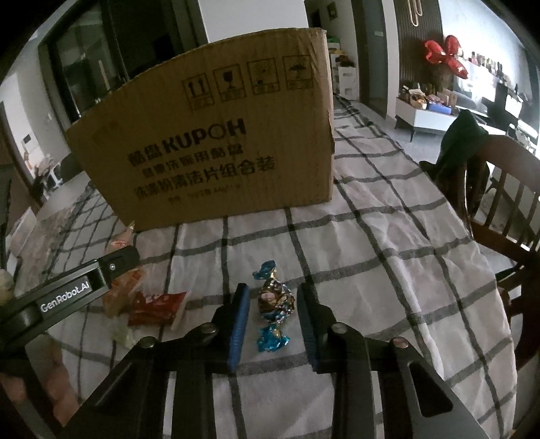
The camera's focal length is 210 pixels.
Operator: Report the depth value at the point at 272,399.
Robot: The distance from the camera to the point at 272,399 is 9.3 cm.
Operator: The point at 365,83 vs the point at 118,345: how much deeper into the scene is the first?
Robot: Behind the point at 118,345, at a greater camera distance, sits the point at 365,83, by 220.2 cm.
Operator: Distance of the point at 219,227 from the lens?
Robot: The point at 219,227 appears at a camera distance of 19.2 cm.
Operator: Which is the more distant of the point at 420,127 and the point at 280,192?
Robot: Ranking the point at 420,127 and the point at 280,192 by depth, the farther comes out as the point at 420,127.
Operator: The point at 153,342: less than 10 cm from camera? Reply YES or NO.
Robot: YES
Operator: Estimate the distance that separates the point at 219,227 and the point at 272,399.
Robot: Taking depth into account, the point at 219,227 and the point at 272,399 are 15.1 cm apart.
